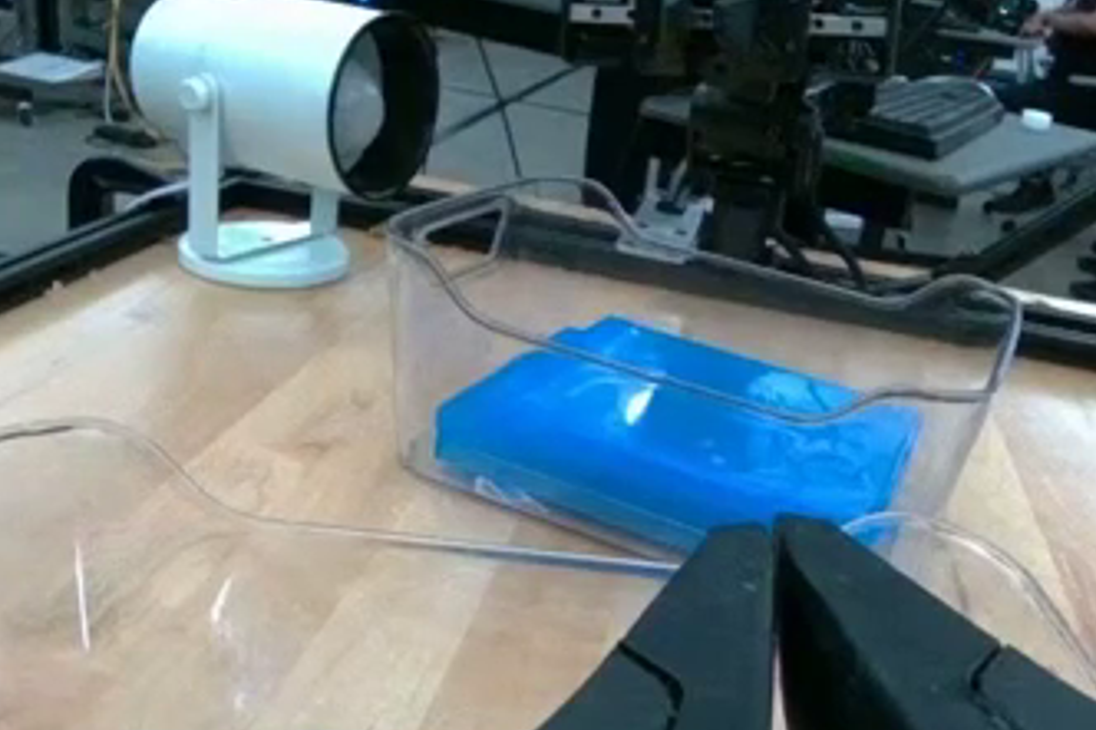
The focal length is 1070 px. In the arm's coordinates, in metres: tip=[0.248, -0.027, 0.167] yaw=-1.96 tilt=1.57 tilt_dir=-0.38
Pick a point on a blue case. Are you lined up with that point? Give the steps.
Blue case: pixel (628, 450)
Spot straight below the gripper: below the image
Gap right in the image ≈ -0.001 m
Gap up in the image ≈ 0.312 m
Image right, in the arm's axes = (cos(yaw), sin(yaw)) = (cos(-1.96), sin(-1.96)) = (-0.379, -0.925)
Image up, in the arm's axes = (-sin(yaw), cos(yaw)) = (0.925, -0.379)
Move = gap right × image right + gap up × image up = -0.001 × (-0.379, -0.925) + 0.312 × (0.925, -0.379) = (0.289, -0.117) m
Goal = tip + move = (0.248, -0.027) + (0.289, -0.117) = (0.537, -0.144) m
Length of the move = √(0.289² + (-0.117)²) = 0.312 m
Lined up (within 0.02 m)? 0.312 ≥ 0.02, so no
